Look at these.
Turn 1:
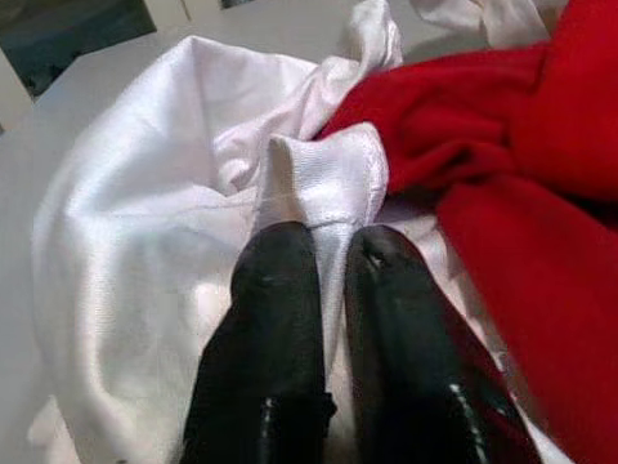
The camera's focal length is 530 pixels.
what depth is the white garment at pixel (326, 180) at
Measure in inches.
4.2 inches.

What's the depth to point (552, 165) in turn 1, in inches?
6.1 inches.

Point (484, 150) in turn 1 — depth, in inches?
6.7 inches.

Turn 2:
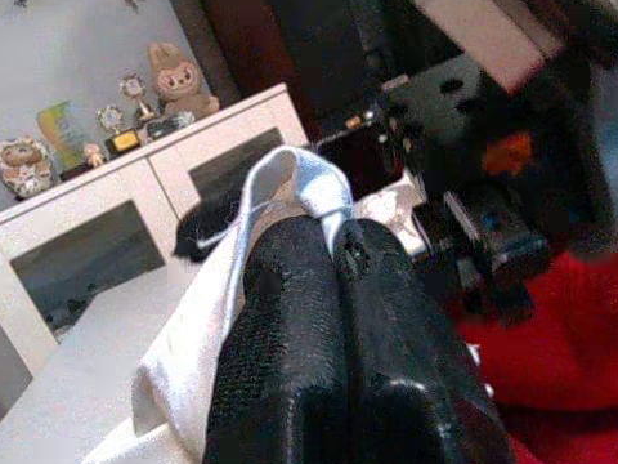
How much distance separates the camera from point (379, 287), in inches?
2.8 inches.

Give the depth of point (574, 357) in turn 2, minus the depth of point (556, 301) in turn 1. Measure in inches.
3.0 inches.

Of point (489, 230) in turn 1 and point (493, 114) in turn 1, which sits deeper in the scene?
Point (493, 114) in turn 1.

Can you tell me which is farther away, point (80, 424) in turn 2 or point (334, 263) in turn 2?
Point (80, 424) in turn 2.

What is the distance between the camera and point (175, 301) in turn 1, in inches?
4.0 inches.

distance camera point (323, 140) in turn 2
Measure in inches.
6.1 inches.

